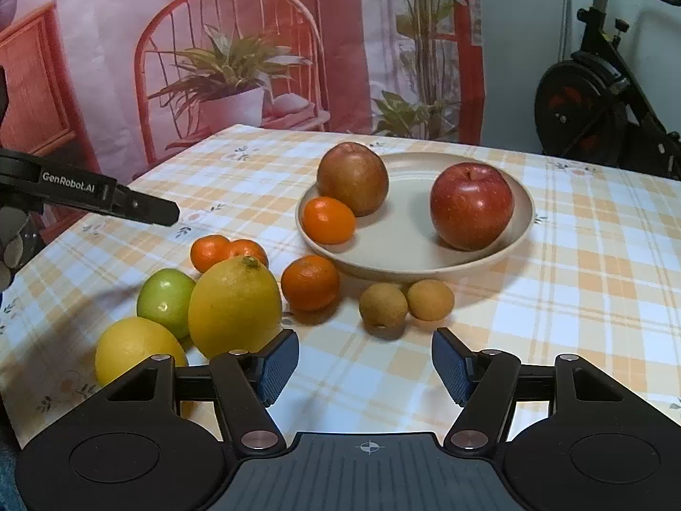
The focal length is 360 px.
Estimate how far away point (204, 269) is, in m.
0.25
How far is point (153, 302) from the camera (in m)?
0.20
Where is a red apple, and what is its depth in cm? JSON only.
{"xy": [470, 196], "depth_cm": 22.5}
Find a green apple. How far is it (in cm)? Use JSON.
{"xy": [165, 293], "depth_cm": 19.9}
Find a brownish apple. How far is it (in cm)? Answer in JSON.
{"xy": [351, 175], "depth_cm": 28.3}
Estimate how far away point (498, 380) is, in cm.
7.8
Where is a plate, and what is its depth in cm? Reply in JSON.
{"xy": [396, 244], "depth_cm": 27.9}
